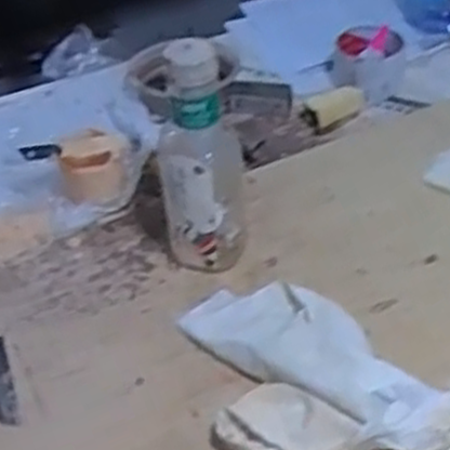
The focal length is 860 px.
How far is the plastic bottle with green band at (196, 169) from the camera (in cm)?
70.8
